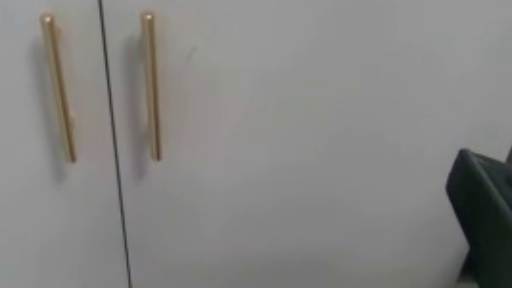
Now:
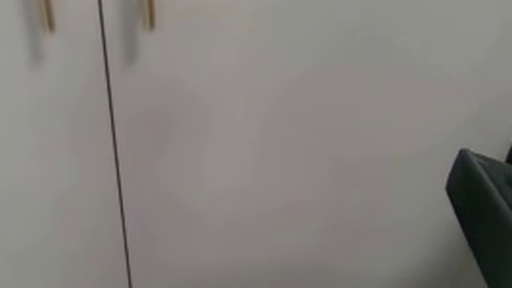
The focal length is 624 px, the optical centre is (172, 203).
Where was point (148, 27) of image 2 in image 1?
[155, 157]
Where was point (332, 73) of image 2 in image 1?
[315, 183]
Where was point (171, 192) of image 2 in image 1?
[174, 276]
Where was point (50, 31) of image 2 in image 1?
[72, 160]
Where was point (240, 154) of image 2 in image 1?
[235, 246]
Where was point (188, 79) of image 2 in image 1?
[190, 189]
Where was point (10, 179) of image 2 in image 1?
[32, 267]
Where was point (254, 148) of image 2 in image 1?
[247, 241]
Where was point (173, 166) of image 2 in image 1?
[176, 255]
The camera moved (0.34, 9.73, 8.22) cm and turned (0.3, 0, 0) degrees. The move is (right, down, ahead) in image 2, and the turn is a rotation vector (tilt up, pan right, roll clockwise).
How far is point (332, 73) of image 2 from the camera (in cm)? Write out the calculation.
In image 1: (315, 183)
Lens distortion: small
Without the rotation = (315, 183) rotated by (-0.3, 0, 0) degrees = (315, 186)
Shift in y = 186 − 73 = 113 px
Pixels from centre = 186 − 203 = -17 px
Depth = (focal length × move down − pixels from centre × move ahead) ÷ shift = (624 × 9.73 − (-17) × 8.22) ÷ 113 = (6071.52 − (-139.74)) ÷ 113 = 6211.26 ÷ 113 = 55.0 cm
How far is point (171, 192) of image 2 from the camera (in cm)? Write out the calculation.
In image 1: (174, 276)
Lens distortion: small
Without the rotation = (174, 276) rotated by (-0.3, 0, 0) degrees = (174, 279)
Shift in y = 279 − 192 = 87 px
Pixels from centre = 279 − 203 = 76 px
Depth = (focal length × move down − pixels from centre × move ahead) ÷ shift = (624 × 9.73 − 76 × 8.22) ÷ 87 = (6071.52 − 624.72) ÷ 87 = 5446.8 ÷ 87 = 62.6 cm
